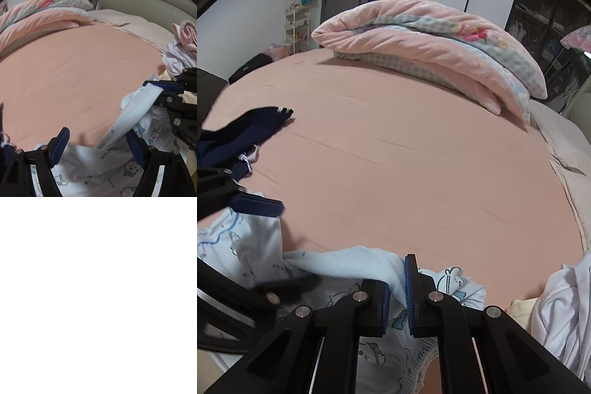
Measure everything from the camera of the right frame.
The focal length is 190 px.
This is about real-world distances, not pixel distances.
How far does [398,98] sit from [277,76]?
1.954 feet

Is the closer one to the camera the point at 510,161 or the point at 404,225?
the point at 404,225

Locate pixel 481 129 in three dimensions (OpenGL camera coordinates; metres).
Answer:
(0.222, 0.179, -0.422)

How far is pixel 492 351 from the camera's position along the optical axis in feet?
0.141

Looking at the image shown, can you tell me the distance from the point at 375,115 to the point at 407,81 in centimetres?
31.7

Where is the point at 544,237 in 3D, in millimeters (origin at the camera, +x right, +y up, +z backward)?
(261, -66, -241)

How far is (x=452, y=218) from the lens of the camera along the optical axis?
0.240 m

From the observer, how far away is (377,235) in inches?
8.38

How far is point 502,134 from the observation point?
0.434 metres

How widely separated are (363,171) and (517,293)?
27.9cm

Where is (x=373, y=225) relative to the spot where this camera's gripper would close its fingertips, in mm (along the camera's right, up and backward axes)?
(-29, 11, -94)

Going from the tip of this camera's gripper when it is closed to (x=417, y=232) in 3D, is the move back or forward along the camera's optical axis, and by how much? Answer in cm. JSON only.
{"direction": "forward", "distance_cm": 9.5}

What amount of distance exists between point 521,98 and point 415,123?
404mm

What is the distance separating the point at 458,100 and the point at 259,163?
0.572 metres

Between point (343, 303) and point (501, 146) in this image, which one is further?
point (501, 146)

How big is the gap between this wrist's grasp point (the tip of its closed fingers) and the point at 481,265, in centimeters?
13.4

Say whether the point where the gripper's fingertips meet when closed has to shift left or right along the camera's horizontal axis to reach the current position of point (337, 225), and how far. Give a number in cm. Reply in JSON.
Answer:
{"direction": "left", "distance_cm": 7.3}

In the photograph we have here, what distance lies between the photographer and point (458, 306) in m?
0.068

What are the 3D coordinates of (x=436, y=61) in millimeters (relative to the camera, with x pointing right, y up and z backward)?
(134, 459, -492)

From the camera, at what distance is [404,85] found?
1.738 feet

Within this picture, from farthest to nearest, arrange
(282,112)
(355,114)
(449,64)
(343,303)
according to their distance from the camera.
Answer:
1. (449,64)
2. (355,114)
3. (282,112)
4. (343,303)

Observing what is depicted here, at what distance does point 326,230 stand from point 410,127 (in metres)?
0.263

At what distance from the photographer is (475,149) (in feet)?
1.160

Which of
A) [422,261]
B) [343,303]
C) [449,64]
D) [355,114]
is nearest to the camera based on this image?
[343,303]

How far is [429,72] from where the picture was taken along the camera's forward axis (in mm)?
568

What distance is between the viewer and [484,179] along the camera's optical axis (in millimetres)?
300

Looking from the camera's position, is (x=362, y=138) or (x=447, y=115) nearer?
(x=362, y=138)
